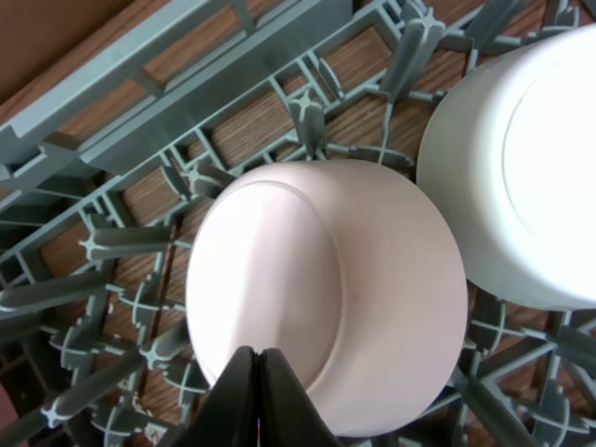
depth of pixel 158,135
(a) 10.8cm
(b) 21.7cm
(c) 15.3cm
(b)
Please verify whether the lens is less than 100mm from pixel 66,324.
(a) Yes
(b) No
(b)
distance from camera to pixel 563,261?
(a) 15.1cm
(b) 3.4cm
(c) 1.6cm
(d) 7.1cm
(a)
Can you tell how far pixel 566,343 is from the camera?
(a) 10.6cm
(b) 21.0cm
(b)
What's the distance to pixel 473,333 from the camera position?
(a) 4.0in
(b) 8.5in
(b)
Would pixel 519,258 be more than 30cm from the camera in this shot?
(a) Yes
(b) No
(b)
